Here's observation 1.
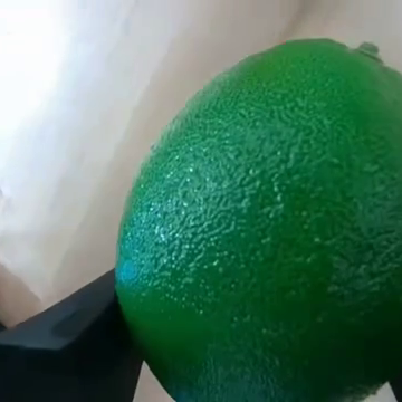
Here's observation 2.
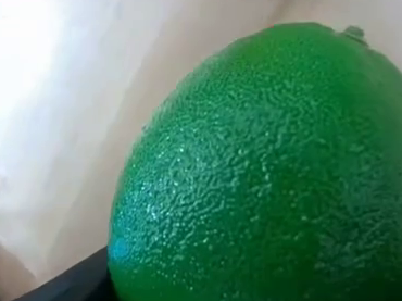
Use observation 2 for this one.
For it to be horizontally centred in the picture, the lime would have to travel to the left.
